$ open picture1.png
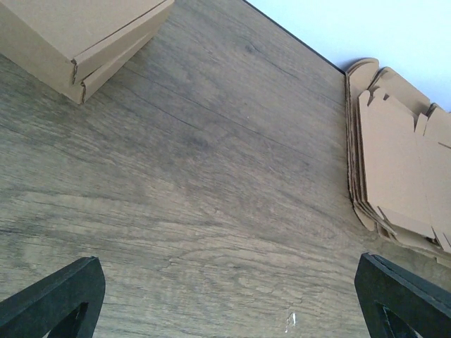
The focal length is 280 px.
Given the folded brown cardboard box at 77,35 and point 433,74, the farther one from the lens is point 433,74.
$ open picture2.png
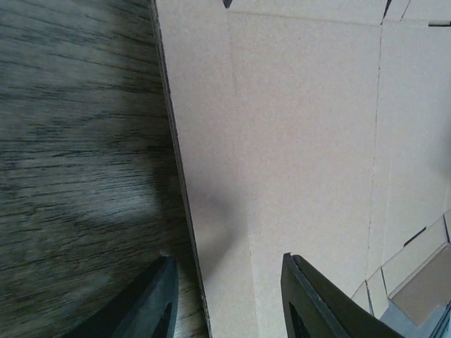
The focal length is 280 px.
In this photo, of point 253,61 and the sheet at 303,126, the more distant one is the sheet at 303,126.
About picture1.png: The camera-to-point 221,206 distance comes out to 31 cm.
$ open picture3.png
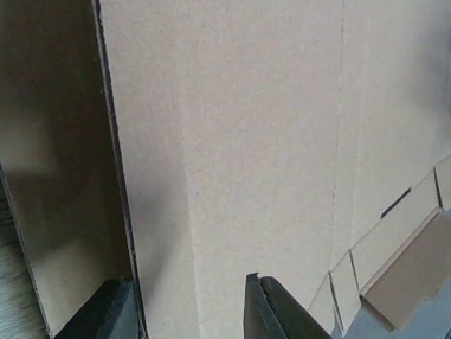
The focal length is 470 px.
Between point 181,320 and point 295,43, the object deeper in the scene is point 295,43.
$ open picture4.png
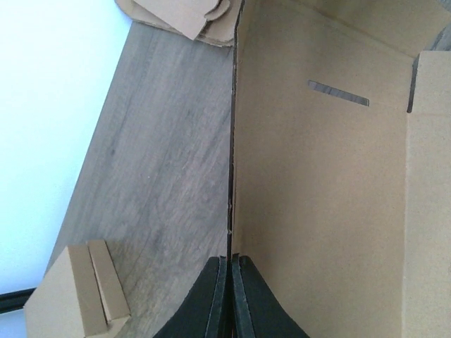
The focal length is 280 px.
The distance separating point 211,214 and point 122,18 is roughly 42 cm.
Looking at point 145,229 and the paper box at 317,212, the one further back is point 145,229.
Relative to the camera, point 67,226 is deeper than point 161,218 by 19 cm.
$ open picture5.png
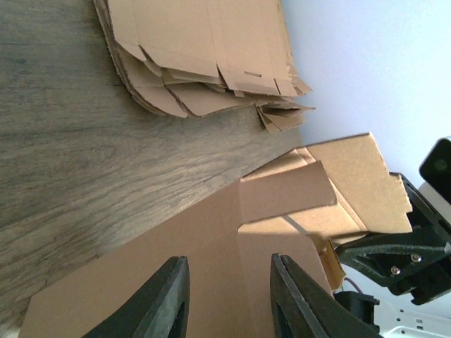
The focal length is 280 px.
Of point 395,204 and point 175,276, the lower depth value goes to point 175,276.
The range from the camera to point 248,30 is 48 cm.
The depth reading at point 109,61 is 30 cm.
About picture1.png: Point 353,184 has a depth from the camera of 43 cm.
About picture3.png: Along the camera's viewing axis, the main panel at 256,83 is 17 cm out.
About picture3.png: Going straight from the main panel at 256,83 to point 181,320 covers 8 cm.
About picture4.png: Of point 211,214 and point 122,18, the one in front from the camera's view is point 211,214.
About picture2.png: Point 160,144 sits 9 cm from the camera.
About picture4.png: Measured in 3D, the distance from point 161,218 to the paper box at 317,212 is 28 cm.
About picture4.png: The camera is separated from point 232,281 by 8 cm.
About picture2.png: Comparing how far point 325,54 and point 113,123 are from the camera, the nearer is point 113,123.
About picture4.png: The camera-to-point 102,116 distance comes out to 52 cm.
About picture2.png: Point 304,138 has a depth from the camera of 13 cm.
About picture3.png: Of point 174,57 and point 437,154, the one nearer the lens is point 174,57.
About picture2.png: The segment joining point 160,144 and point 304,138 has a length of 7 cm.
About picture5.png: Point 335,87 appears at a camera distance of 71 cm.
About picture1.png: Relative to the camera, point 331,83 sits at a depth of 50 cm.
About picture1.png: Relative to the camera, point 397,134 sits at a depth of 51 cm.
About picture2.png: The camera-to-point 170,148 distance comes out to 9 cm.
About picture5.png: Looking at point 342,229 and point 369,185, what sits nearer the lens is point 369,185.
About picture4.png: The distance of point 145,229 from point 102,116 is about 25 cm.
